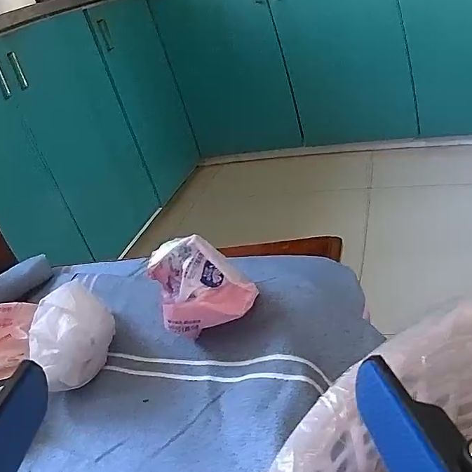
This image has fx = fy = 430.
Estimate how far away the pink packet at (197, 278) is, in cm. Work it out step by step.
True size ≈ 6.2 cm
Endpoints: (179, 238), (219, 324)
Size in the image = √((219 − 179)² + (324 − 238)²) = 95 px
Distance = focal length × true size / size in the image = 430 × 6.2 / 95 = 28.1 cm
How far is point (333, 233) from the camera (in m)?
1.123
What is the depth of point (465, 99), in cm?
119.0
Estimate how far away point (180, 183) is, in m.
1.564
